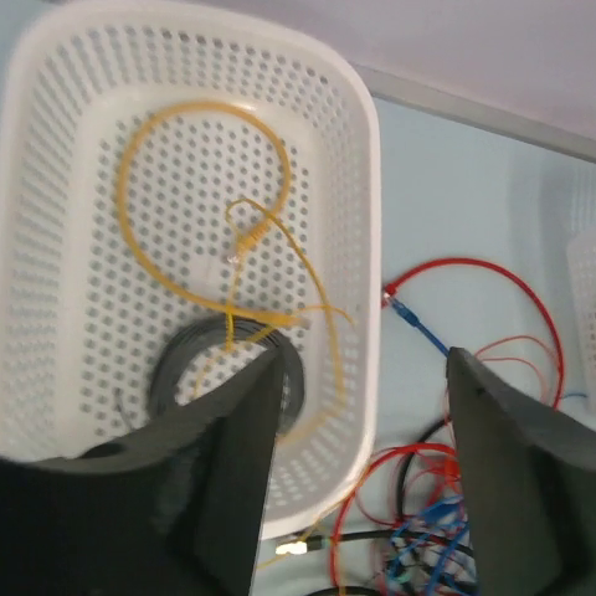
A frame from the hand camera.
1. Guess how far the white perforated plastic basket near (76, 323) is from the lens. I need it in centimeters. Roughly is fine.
36 centimeters.
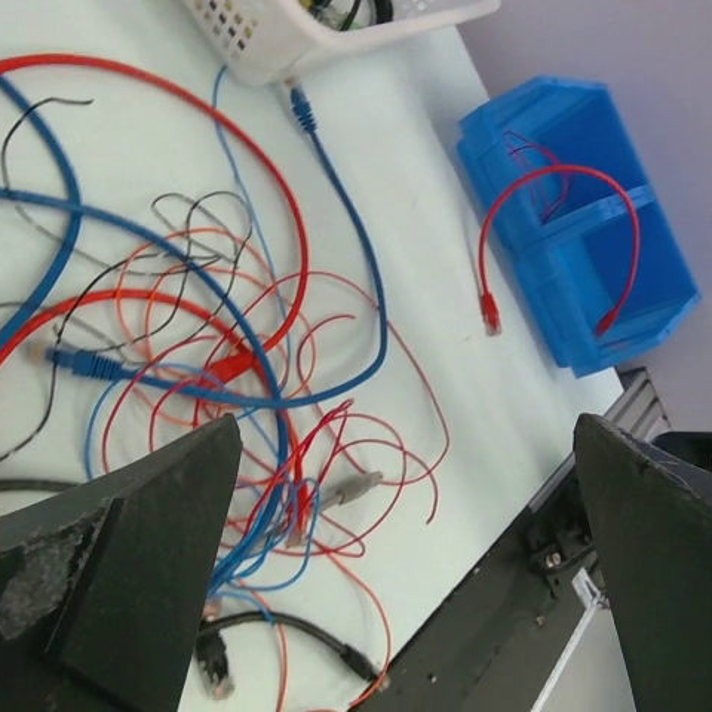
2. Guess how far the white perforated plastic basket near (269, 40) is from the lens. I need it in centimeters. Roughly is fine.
39 centimeters.
